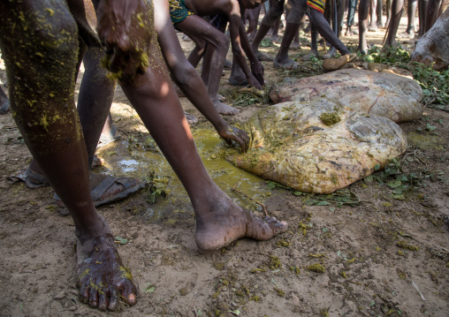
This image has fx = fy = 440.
1. So how far away from us is the spot at <364, 166> in this picture? Roughly is fine.
109 cm.
2. Length of the straight line joining the wooden stick @ <249, 198> and the spot at <91, 227>? Roughly is fine.
38 cm.
3. Estimate the distance between the camera and the wooden stick @ <249, 198>. Roughly is fine.
104 cm.
4. Find the distance between the spot at <55, 146> and the camera. Roughly is fine.
72 cm.
5. Estimate the real-world distance between the spot at <55, 146> and the spot at <398, 256>. Roughly is fine.
66 cm.
6. what depth is the spot at <398, 256> at
Roughly is fine.
85 cm.
